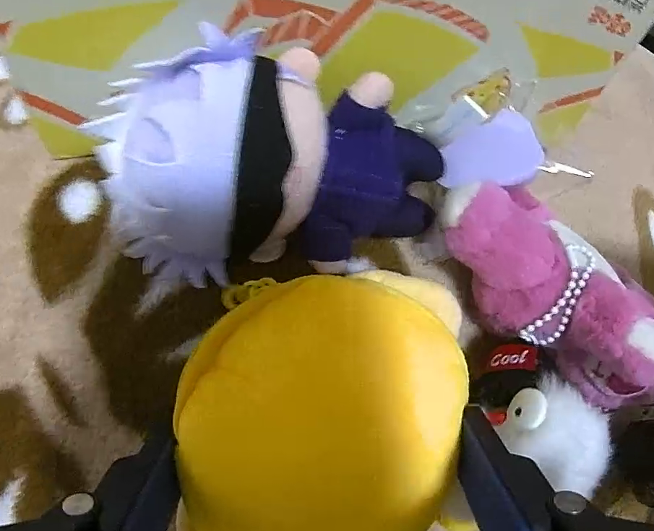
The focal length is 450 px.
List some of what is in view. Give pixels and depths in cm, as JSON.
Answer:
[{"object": "white-haired doll", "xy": [258, 165], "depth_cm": 11.9}, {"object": "yellow plush toy", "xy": [321, 440], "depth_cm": 9.2}, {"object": "white penguin plush", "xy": [552, 427], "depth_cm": 10.9}, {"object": "pink plush bear", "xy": [545, 287], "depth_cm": 13.2}]

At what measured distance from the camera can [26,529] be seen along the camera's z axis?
0.061m

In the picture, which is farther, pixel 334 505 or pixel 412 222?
pixel 412 222

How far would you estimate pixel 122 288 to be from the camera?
14.6cm

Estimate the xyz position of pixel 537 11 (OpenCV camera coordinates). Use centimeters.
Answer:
(7.2, -8.9, 12.2)

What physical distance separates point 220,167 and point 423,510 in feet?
0.329

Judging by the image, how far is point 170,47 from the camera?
4.78 inches

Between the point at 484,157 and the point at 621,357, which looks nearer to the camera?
the point at 621,357

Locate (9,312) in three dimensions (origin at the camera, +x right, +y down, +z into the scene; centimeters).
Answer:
(-11.5, 1.5, 13.1)

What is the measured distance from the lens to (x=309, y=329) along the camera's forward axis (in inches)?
4.17

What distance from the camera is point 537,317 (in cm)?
13.3

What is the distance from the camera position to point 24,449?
0.117 meters

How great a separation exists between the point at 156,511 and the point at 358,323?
64mm

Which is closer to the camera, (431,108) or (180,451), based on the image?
(180,451)

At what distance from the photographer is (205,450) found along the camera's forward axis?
9.2cm

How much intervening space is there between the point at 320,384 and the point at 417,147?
0.280 feet

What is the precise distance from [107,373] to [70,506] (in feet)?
0.241

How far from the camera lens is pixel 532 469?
3.16 inches
